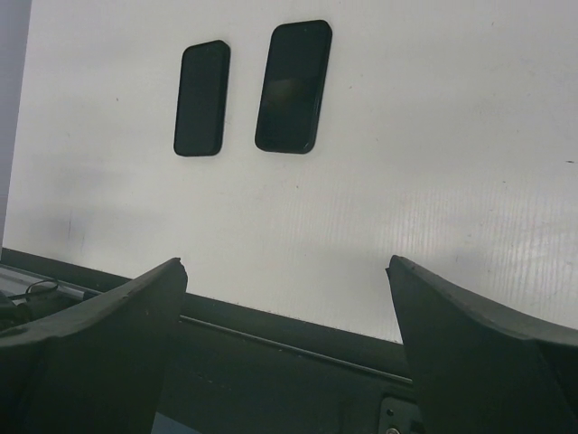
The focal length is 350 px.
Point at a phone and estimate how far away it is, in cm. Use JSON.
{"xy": [298, 59], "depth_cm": 39.6}
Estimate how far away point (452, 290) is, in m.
0.102
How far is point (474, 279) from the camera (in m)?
0.315
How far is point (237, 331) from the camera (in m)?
0.425
